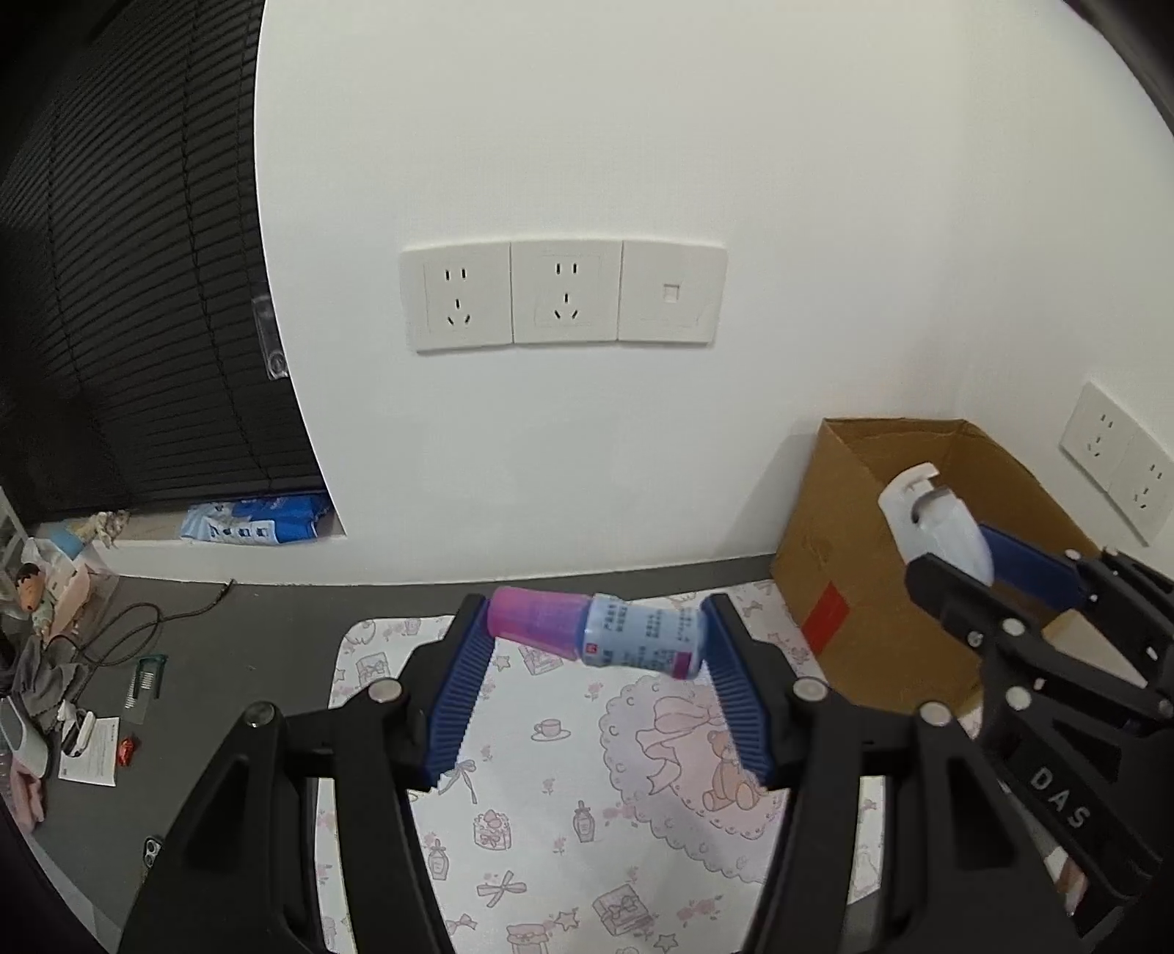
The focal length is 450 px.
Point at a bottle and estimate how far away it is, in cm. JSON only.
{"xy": [601, 630], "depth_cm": 10.2}
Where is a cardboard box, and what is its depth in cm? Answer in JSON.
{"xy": [837, 571], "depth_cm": 40.0}
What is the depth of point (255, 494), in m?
0.443
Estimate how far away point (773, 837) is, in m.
0.287
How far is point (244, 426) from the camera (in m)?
0.394
